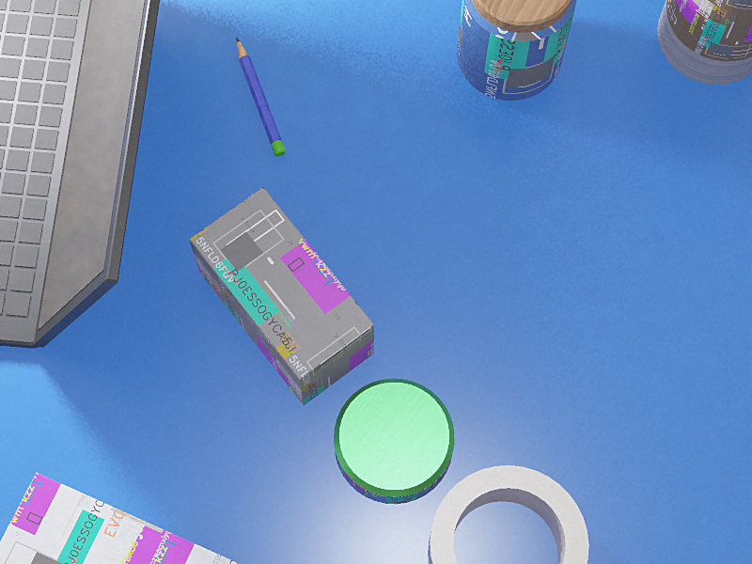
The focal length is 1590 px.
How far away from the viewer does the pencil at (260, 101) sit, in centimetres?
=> 122.0 centimeters
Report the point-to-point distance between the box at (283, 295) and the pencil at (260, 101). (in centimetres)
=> 19.1 centimeters
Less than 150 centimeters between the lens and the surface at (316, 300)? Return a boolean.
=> True
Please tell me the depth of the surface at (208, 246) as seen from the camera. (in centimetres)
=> 111.3 centimeters
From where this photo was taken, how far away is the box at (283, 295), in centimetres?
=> 110.2 centimeters
